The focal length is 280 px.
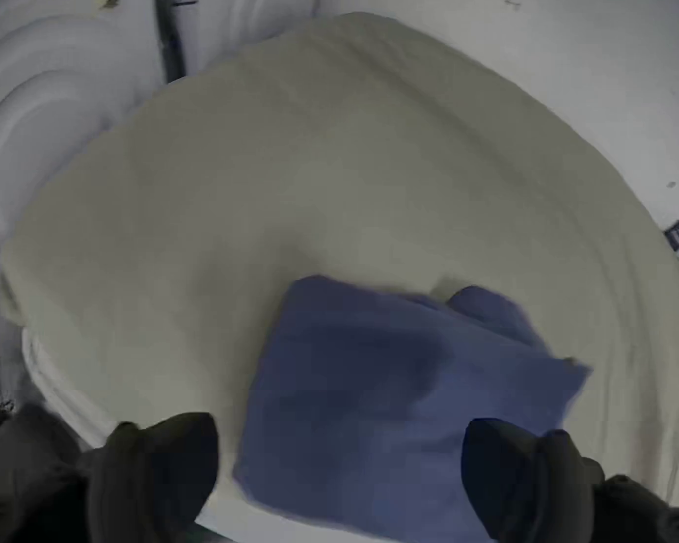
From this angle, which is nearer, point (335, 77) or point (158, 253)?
point (158, 253)

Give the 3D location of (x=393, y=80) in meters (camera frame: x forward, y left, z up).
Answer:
(0.371, -0.084, 0.303)

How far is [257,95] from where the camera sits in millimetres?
293

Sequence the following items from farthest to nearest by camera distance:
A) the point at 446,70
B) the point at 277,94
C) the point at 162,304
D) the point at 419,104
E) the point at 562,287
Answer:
1. the point at 446,70
2. the point at 419,104
3. the point at 277,94
4. the point at 562,287
5. the point at 162,304

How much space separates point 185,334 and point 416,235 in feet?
0.678

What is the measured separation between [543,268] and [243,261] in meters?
0.310

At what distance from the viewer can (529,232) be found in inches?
10.96

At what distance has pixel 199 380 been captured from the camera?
0.584 feet

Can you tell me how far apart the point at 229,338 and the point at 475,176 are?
12.32 inches

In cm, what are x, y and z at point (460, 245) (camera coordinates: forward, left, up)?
(24.5, -11.3, 2.6)

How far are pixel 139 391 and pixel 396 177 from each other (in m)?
0.298

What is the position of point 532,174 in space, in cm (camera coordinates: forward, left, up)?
(34.1, -28.9, 15.3)

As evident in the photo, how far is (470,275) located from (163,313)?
26.2cm

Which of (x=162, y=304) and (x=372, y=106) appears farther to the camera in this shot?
(x=372, y=106)

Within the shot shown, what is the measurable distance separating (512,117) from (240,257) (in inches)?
21.99

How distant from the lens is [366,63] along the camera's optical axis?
38.8 centimetres

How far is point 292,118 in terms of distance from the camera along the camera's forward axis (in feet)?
0.921

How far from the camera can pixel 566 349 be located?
8.76 inches

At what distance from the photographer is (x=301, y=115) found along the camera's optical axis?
286mm

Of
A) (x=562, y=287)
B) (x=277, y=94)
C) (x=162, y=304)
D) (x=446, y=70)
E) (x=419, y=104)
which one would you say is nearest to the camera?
(x=162, y=304)

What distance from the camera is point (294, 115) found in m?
0.283

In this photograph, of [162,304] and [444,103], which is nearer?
[162,304]

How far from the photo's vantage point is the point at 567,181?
1.236ft
